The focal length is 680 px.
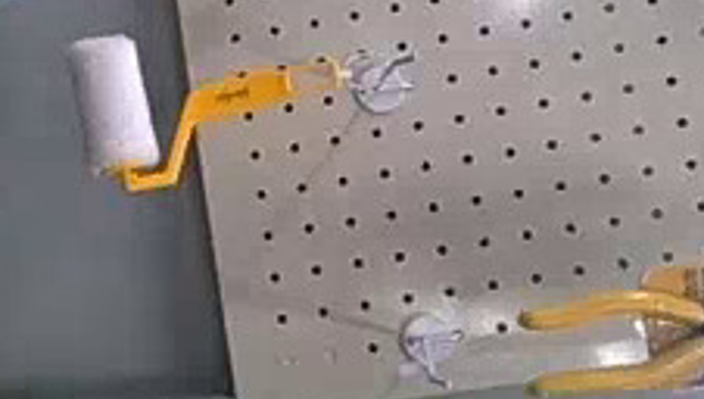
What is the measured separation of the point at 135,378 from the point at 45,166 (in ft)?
0.595

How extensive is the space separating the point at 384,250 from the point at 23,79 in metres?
0.317

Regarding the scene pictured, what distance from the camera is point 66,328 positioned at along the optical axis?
50.1 centimetres

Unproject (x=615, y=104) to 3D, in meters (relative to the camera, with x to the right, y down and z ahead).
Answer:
(0.175, -0.066, 0.490)

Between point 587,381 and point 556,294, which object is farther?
point 556,294

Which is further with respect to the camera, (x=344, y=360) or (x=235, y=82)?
(x=344, y=360)

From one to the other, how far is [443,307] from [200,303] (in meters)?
0.177

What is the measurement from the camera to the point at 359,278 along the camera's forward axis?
47.3cm

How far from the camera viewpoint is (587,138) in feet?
1.600

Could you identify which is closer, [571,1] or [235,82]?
[235,82]

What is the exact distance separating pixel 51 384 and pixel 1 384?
0.041 m

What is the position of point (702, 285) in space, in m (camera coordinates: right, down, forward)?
(0.185, 0.046, 0.400)

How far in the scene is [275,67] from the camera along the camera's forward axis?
1.574 feet

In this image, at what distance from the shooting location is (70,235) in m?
0.505

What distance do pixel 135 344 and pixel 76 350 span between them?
48mm

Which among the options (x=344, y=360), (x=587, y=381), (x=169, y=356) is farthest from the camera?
(x=169, y=356)

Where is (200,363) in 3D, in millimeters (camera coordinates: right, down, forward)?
(-114, 123, 501)

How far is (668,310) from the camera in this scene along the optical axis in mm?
391

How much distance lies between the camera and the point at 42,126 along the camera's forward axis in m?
0.507

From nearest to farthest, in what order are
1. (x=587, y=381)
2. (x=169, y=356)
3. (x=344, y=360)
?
1. (x=587, y=381)
2. (x=344, y=360)
3. (x=169, y=356)

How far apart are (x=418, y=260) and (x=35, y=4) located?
36.4 cm

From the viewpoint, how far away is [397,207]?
1.567 ft

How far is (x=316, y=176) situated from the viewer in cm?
47.6
